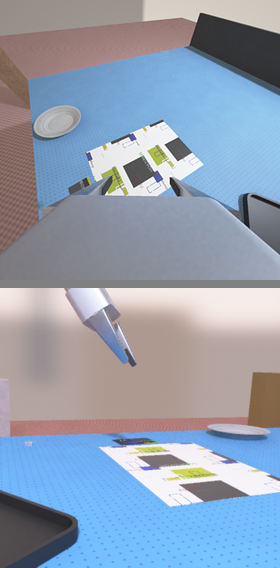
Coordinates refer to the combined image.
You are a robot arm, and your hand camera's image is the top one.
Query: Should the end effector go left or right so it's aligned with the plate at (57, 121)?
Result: left
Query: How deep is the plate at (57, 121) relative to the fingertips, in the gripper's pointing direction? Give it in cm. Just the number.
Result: 25.4
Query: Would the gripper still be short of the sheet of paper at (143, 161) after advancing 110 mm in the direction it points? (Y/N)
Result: Y.
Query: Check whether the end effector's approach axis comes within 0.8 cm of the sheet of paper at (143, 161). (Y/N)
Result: N.
